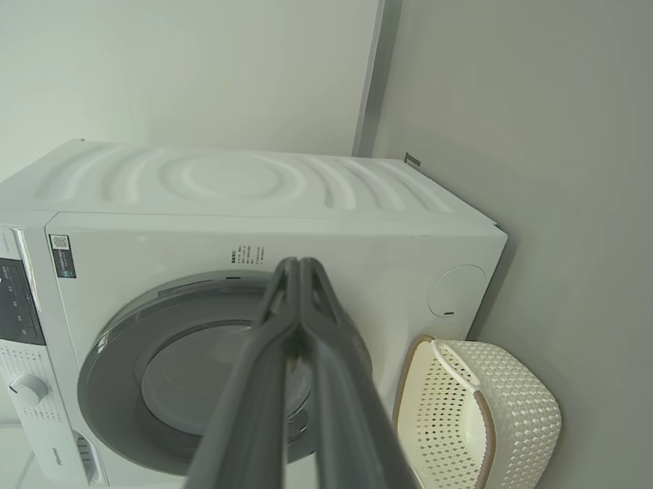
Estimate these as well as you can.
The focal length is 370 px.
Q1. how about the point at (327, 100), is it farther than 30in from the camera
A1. Yep

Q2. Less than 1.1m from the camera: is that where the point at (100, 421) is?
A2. Yep

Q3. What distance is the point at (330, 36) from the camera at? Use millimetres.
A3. It's 1053mm away.

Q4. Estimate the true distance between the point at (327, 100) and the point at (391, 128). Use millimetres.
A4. My estimate is 219mm.

